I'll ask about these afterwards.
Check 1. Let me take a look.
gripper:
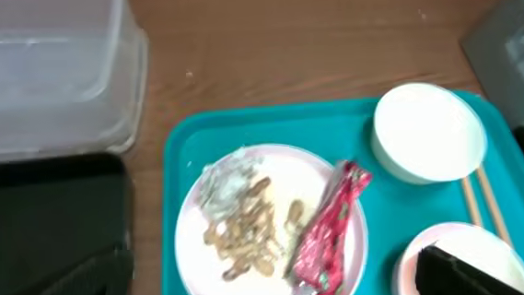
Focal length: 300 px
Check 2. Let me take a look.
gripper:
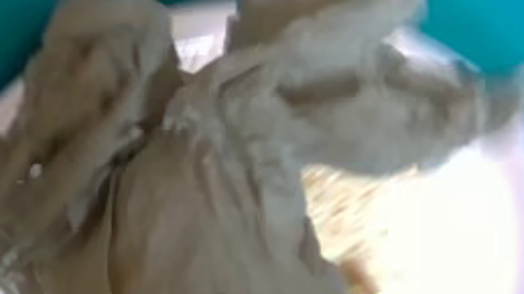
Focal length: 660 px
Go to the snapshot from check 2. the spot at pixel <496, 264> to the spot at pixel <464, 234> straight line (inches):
0.5
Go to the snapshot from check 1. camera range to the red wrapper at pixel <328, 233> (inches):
10.3
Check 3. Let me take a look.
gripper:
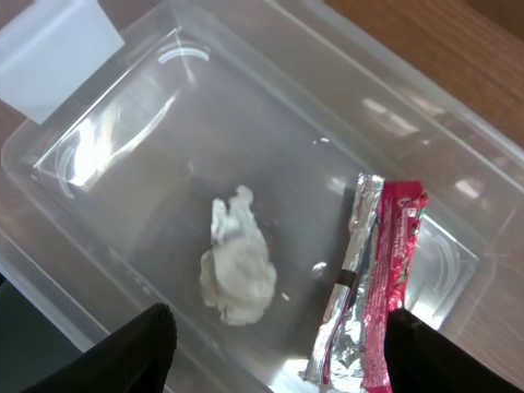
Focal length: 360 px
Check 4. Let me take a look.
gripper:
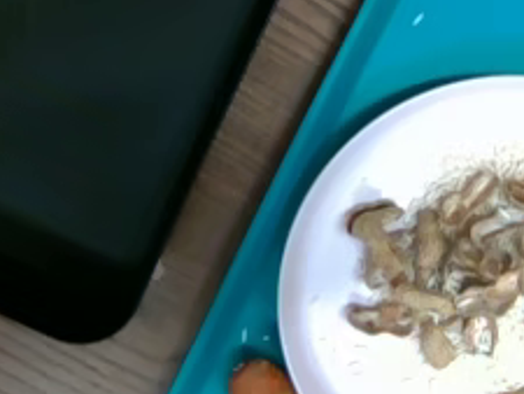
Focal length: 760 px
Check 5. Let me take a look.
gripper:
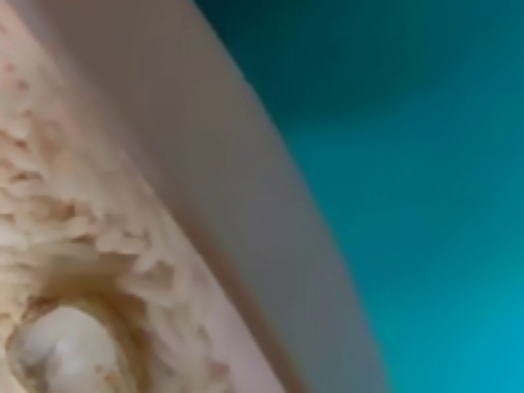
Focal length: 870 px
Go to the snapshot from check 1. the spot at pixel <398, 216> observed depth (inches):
12.5
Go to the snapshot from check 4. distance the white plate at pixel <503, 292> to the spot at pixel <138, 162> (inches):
6.3
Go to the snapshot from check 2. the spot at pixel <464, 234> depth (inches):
7.9
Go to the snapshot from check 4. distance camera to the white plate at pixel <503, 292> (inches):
11.6
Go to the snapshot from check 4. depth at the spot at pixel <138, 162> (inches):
12.9
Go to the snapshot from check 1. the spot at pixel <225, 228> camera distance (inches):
11.9
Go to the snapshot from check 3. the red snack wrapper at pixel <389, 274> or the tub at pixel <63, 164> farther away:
tub
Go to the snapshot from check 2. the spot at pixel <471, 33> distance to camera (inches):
7.6
